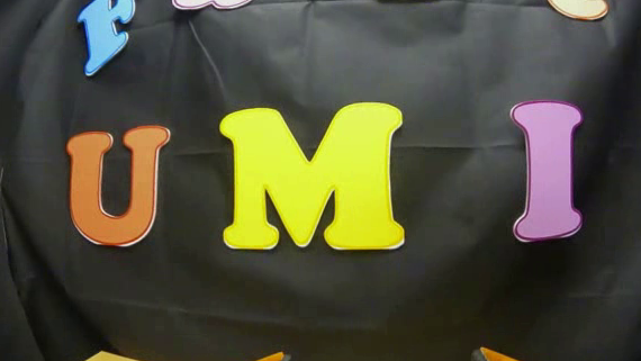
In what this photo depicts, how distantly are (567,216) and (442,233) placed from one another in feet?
0.810

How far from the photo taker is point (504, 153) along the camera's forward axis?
56.4cm

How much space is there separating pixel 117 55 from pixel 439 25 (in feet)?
2.406

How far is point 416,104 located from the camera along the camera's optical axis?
599mm

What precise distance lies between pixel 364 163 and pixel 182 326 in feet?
1.708

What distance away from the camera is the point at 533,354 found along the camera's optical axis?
1.797 feet

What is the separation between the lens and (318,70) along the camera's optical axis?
0.634 meters

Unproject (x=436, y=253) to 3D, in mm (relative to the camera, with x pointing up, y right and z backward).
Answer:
(-143, 198, -575)

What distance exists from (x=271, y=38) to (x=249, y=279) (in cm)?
52.2

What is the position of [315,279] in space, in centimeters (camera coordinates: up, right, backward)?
(-19.6, -1.3, -60.5)

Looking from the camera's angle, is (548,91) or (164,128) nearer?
(548,91)

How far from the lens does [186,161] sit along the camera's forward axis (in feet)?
2.179

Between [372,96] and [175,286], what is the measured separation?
1.830 ft

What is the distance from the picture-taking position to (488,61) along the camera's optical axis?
23.00 inches

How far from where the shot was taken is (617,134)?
526mm

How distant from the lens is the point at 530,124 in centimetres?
56.1

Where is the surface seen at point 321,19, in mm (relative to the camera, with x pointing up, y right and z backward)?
(363, -12, -645)

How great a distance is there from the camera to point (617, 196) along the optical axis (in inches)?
20.39

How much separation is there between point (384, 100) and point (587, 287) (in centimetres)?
57.5
